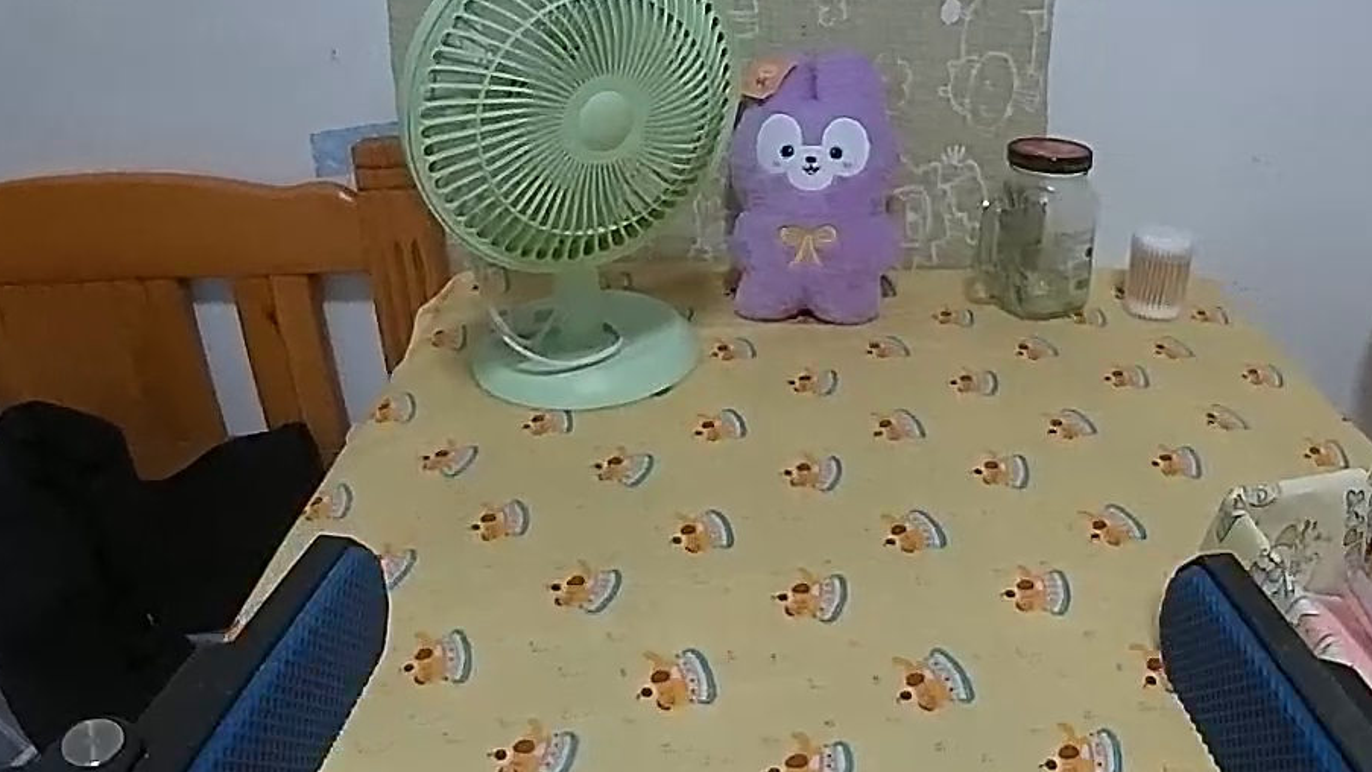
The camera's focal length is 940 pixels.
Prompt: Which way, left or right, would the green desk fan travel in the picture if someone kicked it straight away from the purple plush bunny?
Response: left

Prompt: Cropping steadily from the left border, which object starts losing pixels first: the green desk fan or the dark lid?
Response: the green desk fan

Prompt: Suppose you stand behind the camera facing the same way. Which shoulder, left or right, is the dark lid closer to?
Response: right

